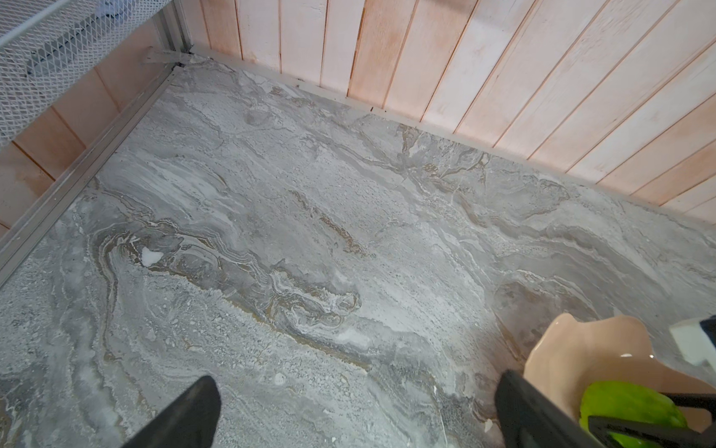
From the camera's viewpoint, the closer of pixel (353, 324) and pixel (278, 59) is pixel (353, 324).
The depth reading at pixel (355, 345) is 29.7 cm.
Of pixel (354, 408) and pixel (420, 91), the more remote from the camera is pixel (420, 91).
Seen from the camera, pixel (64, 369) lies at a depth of 24.1 cm.
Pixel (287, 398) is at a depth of 26.4 cm.
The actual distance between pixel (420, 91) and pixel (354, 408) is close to 43.1 cm.
